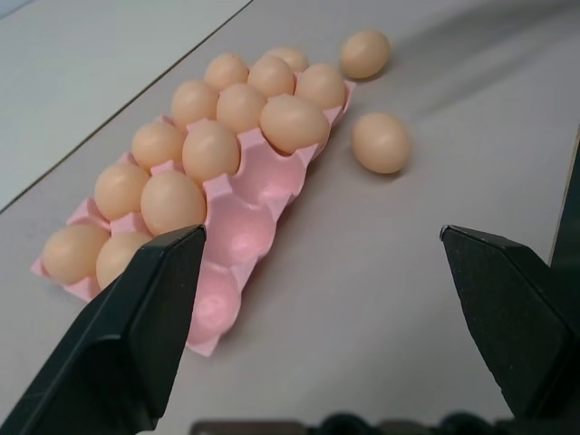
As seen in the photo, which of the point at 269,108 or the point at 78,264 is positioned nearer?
the point at 78,264

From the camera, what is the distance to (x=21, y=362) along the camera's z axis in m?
0.206

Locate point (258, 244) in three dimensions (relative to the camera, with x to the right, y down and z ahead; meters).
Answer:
(-0.019, 0.015, 0.214)

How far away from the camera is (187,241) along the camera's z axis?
0.085 metres

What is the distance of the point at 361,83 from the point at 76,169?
0.848 feet

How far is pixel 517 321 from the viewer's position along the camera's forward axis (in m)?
0.071

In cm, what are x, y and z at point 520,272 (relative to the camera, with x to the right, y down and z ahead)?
(4.6, 1.0, 7.0)

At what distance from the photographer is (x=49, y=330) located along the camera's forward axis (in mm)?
215

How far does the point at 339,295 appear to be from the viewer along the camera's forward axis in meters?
0.200

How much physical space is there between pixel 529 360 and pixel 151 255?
7.7 centimetres

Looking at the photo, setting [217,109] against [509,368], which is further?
[217,109]

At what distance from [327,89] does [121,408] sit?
243mm

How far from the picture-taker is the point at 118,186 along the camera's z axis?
22.0cm

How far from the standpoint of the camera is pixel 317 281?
0.686 feet

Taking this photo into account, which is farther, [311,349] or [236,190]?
[236,190]

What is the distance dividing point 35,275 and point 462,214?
28.6 cm

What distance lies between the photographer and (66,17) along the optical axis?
50.2 centimetres

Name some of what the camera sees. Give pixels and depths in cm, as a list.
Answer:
- carton [237,226]: 22.3 cm
